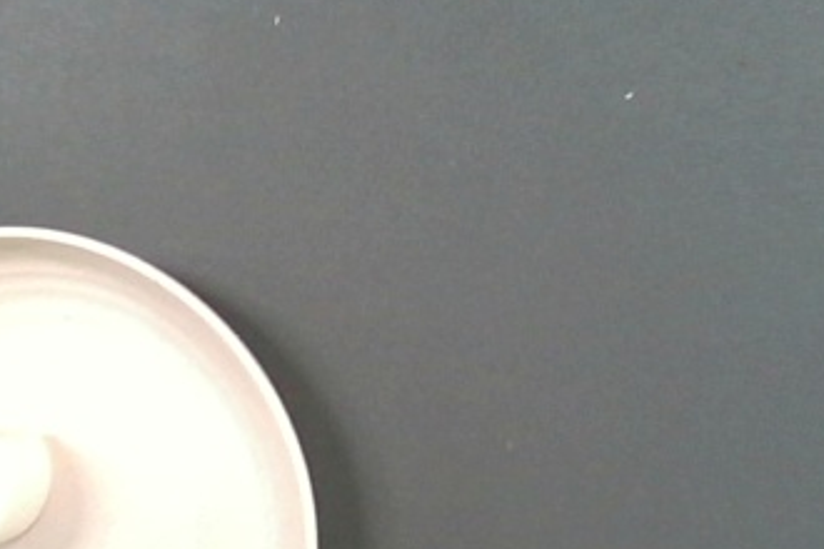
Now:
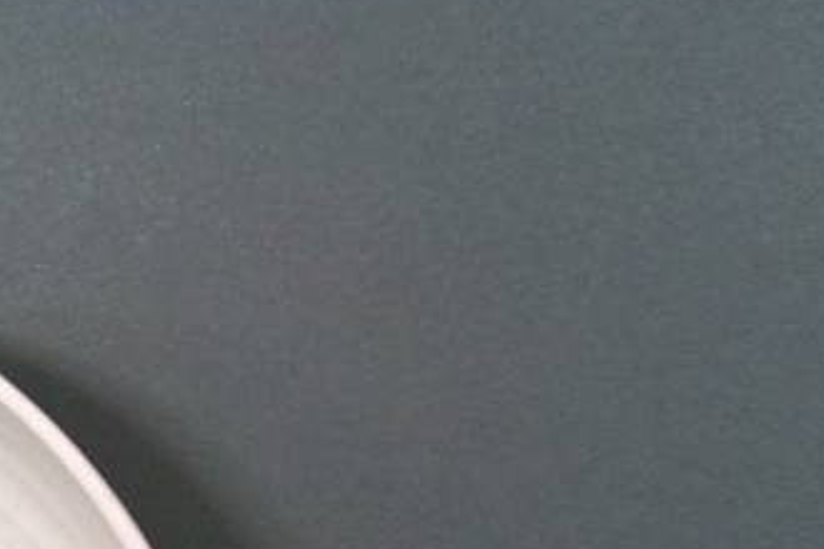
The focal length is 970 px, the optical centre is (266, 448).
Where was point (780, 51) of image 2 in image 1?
[604, 140]
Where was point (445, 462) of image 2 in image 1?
[410, 354]
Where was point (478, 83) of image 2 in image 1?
[441, 143]
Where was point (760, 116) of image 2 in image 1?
[591, 175]
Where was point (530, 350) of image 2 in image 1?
[460, 295]
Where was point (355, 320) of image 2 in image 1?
[365, 273]
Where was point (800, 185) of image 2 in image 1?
[608, 215]
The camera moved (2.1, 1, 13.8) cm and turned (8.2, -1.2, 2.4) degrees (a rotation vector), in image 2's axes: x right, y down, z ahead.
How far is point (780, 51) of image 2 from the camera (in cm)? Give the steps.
Match in image 1: (604, 140)
Lens distortion: small
Corrected for the turn = (604, 140) rotated by (-8.2, 1.2, -2.4) degrees = (605, 272)
Shift in y = 272 - 51 = 221 px
Pixels from centre = 272 - 448 = -176 px
Depth = (focal length * move down - pixels from centre * move ahead) / shift = (970 * 1 - (-176) * 13.8) / 221 = (970 - (-2428.8)) / 221 = 3398.8 / 221 = 15.4 cm
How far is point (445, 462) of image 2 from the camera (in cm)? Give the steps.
Match in image 1: (410, 354)
Lens distortion: small
Corrected for the turn = (410, 354) rotated by (-8.2, 1.2, -2.4) degrees = (429, 487)
Shift in y = 487 - 462 = 25 px
Pixels from centre = 487 - 448 = 39 px
Depth = (focal length * move down - pixels from centre * move ahead) / shift = (970 * 1 - 39 * 13.8) / 25 = (970 - 538.2) / 25 = 431.8 / 25 = 17.3 cm
